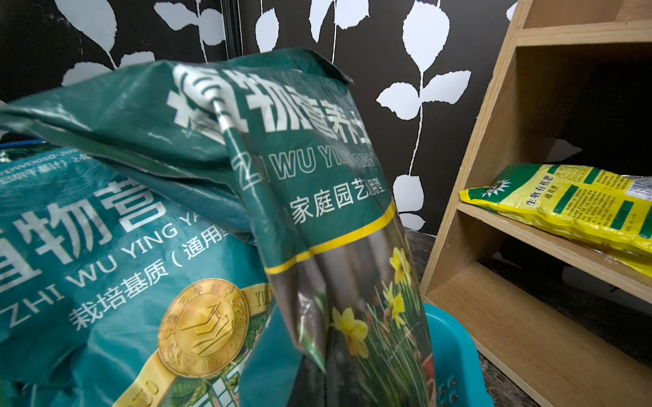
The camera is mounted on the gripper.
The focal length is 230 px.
Prompt: Distance, the spot at pixel (485, 312) to the spot at pixel (431, 175), in millimeters? Leave out the unit.
Response: 264

Prompt: Is the camera more than 60 millimeters away from the spot at pixel (56, 272)? Yes or no?
Response: Yes.

Prompt: Depth estimate for the spot at pixel (485, 312), please. Measure in millimeters. Leave out the unit.
Response: 324

Prompt: Give me the depth of the spot at pixel (431, 175). Measure in millimeters. Leave out the unit.
Response: 491

Prompt: Can you tell if the spot at pixel (175, 78) is more than 60 millimeters away from the camera? Yes or no?
Response: Yes.

Prompt: Where along the depth axis is the spot at pixel (567, 280), counting from the camera, in millimeters? Leave out the unit.
Response: 414

